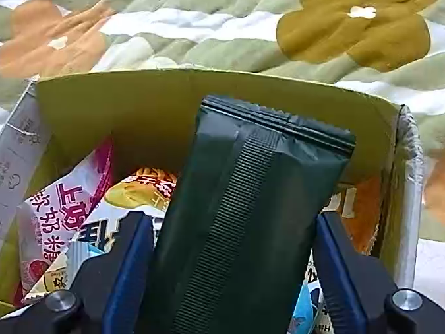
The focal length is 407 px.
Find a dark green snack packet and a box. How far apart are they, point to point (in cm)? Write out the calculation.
Dark green snack packet: pixel (236, 251), depth ≈ 11.5 cm
Box: pixel (124, 100), depth ≈ 24.8 cm
Gap across the image ≈ 8.5 cm
Depth gap = 24.8 − 11.5 = 13.3 cm
Total distance = √(gap across the image² + depth gap²) = √(8.5² + 13.3²) = 15.8 cm
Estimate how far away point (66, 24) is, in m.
0.768
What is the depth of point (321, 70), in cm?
58.4
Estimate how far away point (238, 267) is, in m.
0.113
